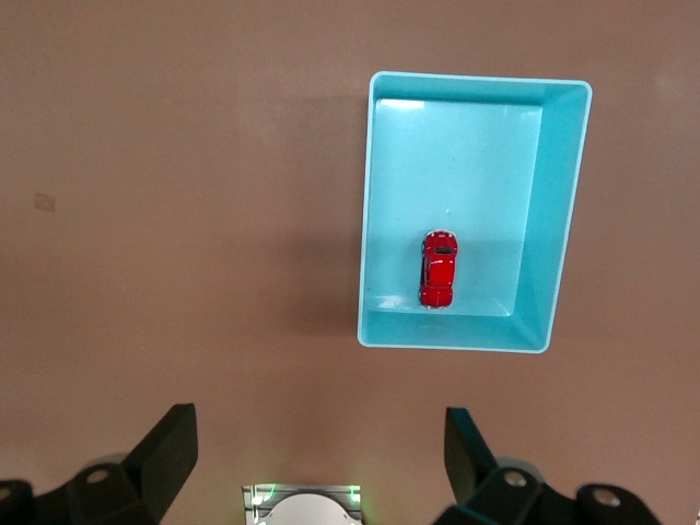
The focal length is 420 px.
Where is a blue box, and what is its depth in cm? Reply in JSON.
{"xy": [475, 155], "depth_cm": 56.9}
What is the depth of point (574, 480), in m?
0.693
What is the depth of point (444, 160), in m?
0.572
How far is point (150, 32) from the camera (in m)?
0.537
